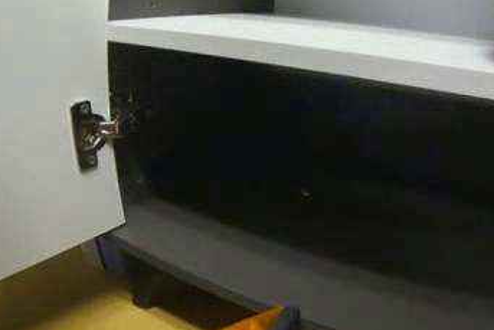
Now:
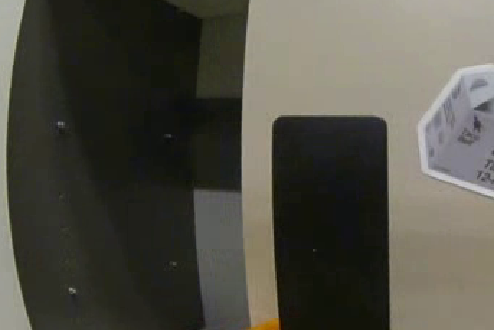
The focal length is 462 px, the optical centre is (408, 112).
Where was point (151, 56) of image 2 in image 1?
out of view
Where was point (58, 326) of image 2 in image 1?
out of view
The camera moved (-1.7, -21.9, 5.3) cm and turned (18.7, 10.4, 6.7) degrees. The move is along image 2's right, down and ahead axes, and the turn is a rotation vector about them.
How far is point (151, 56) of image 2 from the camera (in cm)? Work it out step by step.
Same point in image 1: out of view, so can't triangulate
Estimated depth ≈ 44.5 cm
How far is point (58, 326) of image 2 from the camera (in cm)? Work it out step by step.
Same point in image 1: out of view, so can't triangulate
Estimated depth ≈ 25.8 cm
